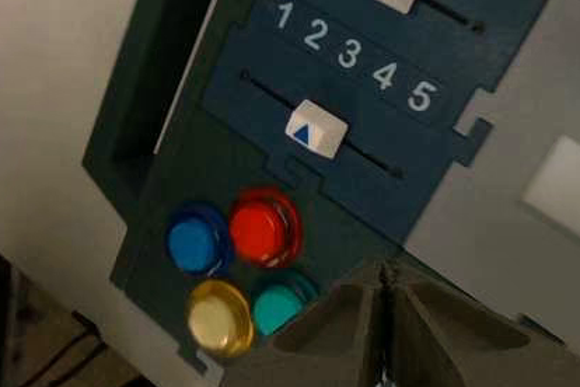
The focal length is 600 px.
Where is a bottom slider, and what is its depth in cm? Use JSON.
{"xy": [315, 129], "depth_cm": 20.1}
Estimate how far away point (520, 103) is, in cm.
18.7
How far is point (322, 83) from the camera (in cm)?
21.4
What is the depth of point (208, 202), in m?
0.244
